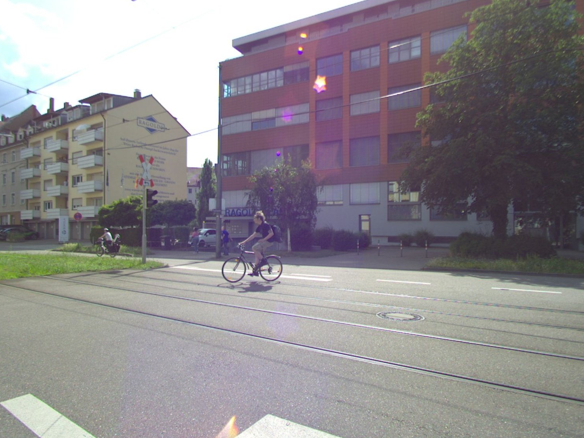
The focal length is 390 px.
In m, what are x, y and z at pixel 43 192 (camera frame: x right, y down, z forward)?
(-34.26, -3.48, 51.19)

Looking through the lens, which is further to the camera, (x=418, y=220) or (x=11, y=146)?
(x=11, y=146)

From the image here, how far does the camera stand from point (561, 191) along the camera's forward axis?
20260 millimetres

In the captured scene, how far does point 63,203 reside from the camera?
165ft

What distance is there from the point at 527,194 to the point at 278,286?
1688 centimetres

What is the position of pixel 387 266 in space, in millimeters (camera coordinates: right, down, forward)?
(4233, 2059, 17896)

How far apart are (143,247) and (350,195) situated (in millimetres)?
19817

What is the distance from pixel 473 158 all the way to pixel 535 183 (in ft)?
9.39

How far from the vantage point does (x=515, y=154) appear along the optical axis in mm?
20068

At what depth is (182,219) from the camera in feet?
96.7

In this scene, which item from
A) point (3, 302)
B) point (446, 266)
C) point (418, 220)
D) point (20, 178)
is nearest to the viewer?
point (3, 302)

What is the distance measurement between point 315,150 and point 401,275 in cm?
2756

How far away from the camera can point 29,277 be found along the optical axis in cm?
1145

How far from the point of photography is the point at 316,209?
22.7m

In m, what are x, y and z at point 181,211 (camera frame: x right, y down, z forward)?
(-8.39, -0.56, 29.08)

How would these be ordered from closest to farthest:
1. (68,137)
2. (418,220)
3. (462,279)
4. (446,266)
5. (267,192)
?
(462,279) < (446,266) < (267,192) < (418,220) < (68,137)

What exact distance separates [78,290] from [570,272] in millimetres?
16172

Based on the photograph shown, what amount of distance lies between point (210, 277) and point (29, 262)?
10.9 m

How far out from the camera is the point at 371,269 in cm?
1632

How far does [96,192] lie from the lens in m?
42.7

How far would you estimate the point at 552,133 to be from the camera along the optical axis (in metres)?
20.4

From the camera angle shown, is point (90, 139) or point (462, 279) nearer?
point (462, 279)

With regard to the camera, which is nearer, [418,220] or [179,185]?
[418,220]
